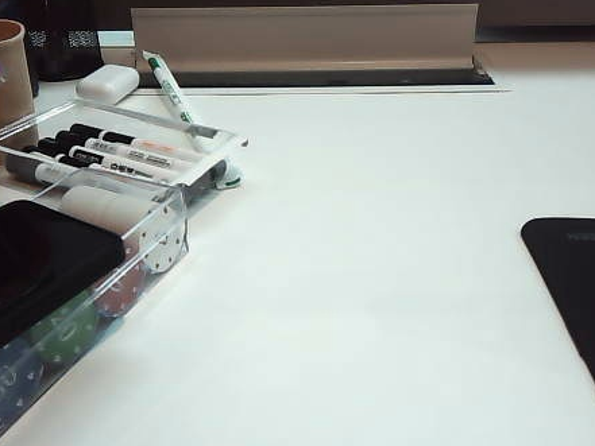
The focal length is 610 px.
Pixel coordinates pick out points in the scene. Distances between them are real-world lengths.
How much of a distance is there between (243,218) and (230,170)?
5.9 cm

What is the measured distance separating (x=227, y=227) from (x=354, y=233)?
81mm

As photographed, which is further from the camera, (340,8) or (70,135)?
(340,8)

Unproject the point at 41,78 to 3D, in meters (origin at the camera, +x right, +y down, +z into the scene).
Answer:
(-0.260, -0.146, 0.621)

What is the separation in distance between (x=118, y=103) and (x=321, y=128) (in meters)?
0.20

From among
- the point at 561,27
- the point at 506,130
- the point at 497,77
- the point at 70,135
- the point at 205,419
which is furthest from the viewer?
the point at 561,27

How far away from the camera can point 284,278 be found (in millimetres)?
347

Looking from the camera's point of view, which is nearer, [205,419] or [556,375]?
[205,419]

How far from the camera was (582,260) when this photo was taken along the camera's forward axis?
355 mm

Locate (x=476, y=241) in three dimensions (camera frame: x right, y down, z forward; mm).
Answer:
(109, 12, 378)

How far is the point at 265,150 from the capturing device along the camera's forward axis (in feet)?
1.60

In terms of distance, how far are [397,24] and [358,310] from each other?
1.384 ft

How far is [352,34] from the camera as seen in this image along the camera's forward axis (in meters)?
0.66

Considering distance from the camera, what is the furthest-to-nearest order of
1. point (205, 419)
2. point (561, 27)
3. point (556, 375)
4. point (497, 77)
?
1. point (561, 27)
2. point (497, 77)
3. point (556, 375)
4. point (205, 419)

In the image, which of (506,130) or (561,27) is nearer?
(506,130)

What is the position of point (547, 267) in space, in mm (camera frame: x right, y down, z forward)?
(141, 25, 351)

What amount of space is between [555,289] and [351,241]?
0.382ft

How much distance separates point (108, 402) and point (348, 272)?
149mm

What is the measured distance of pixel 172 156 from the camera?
0.44m

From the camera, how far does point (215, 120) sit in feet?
1.77

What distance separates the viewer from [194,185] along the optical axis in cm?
40.8

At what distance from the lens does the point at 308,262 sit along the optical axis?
0.36 meters

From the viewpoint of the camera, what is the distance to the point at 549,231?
1.252 feet
